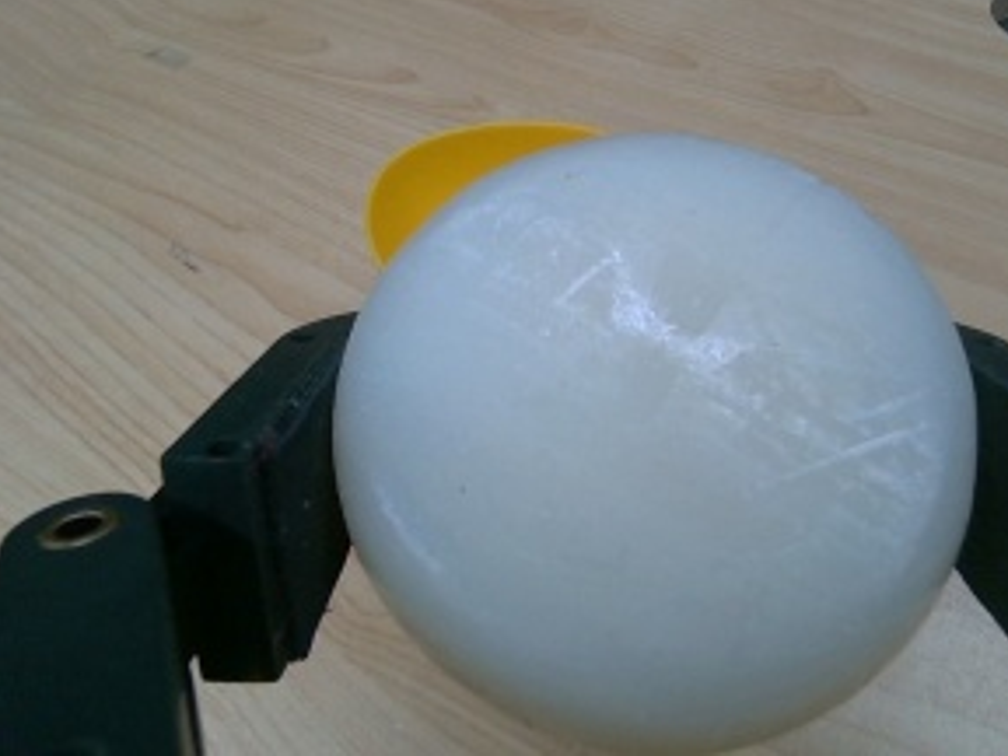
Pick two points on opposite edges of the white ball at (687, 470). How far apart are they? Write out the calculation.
Actual size ≈ 6.0 cm
Opposite edges: (435, 218), (881, 664)
Size in pixels = √((881 − 435)² + (664 − 218)²) = 631 px
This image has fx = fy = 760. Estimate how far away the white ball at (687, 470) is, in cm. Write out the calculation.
Distance = focal length × actual size ÷ size in pixels = 760 × 6.0 ÷ 631 = 7.2 cm
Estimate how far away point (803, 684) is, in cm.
6.5
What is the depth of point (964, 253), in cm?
23.5
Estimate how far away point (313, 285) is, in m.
0.249
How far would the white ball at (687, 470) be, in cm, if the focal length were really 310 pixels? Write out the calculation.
Distance = focal length × actual size ÷ size in pixels = 310 × 6.0 ÷ 631 = 2.9 cm
